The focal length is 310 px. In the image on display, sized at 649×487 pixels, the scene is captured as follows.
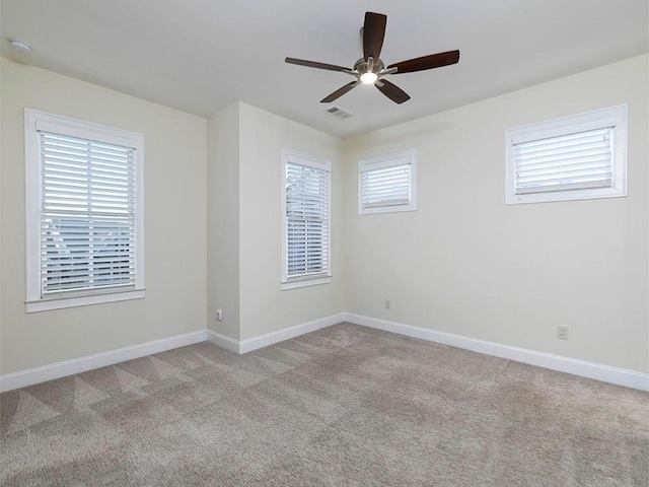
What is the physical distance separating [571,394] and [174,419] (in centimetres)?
314

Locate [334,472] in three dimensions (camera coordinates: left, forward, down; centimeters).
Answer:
(-5, 175, 127)

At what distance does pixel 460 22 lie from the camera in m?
2.22

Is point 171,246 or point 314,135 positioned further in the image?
point 314,135

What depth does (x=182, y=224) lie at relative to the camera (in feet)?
12.4

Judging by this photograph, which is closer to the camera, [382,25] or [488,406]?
[382,25]

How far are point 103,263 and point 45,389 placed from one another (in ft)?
3.82

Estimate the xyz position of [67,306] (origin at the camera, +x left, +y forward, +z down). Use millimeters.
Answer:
(2413, 2938, 595)

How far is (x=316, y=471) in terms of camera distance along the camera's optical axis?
5.75 ft

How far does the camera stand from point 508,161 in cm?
332

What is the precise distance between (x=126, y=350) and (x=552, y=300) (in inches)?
172

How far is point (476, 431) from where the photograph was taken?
2096 millimetres

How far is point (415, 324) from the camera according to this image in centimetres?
410

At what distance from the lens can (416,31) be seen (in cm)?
231

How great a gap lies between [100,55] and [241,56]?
1152 millimetres

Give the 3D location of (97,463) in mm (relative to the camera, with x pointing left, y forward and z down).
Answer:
(1308, 1807, 1267)

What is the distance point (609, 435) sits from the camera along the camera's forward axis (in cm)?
204

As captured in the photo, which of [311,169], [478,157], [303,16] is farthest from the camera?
[311,169]

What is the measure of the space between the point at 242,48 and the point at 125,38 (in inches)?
33.9

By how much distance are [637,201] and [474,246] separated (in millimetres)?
1385

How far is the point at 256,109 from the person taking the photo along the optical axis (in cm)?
368

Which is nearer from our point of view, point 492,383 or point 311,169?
point 492,383

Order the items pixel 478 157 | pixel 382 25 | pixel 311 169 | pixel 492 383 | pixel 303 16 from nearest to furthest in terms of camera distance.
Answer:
pixel 382 25
pixel 303 16
pixel 492 383
pixel 478 157
pixel 311 169
